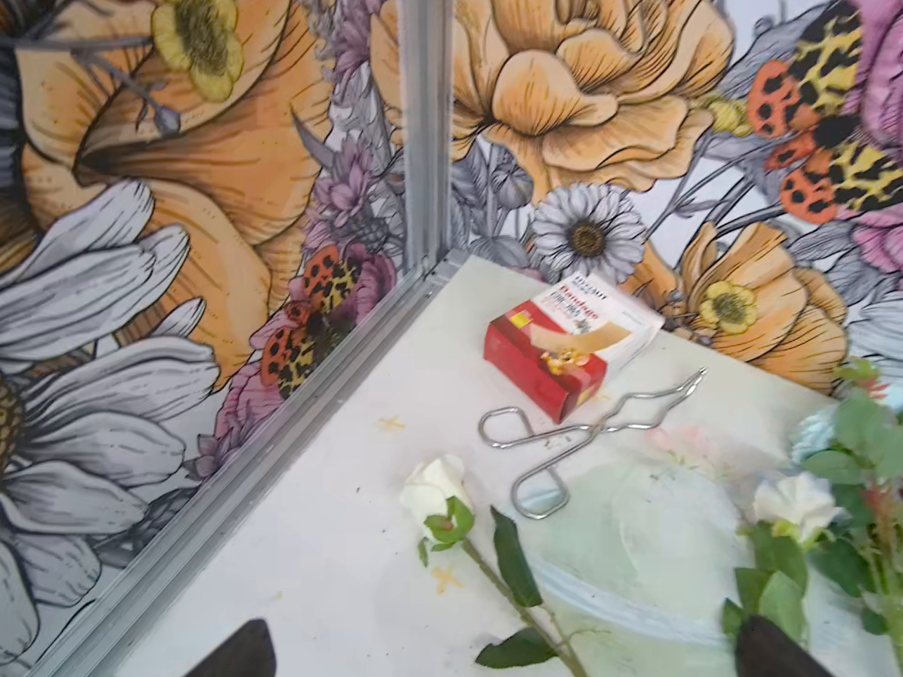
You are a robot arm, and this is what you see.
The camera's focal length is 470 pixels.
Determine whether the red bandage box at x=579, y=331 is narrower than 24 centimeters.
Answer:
yep
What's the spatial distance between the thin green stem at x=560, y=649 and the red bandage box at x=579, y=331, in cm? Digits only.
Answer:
25
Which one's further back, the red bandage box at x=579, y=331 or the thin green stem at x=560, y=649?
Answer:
red bandage box
